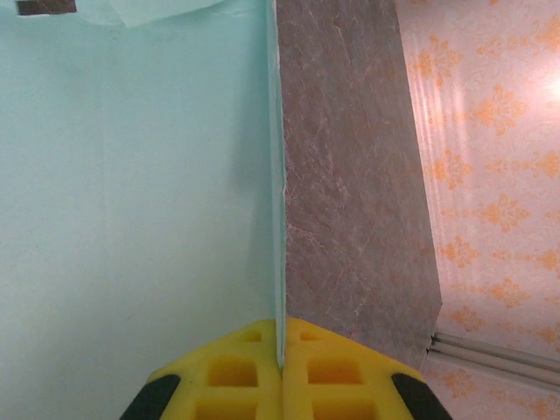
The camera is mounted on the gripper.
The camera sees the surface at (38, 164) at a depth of 142 mm.
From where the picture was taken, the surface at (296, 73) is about 255 mm away.
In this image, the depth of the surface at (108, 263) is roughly 157 mm.
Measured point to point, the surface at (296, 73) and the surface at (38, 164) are 179 mm apart.
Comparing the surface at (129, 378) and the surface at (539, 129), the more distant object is the surface at (539, 129).
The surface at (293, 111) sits 253 mm from the camera.
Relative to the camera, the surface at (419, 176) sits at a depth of 479 mm.
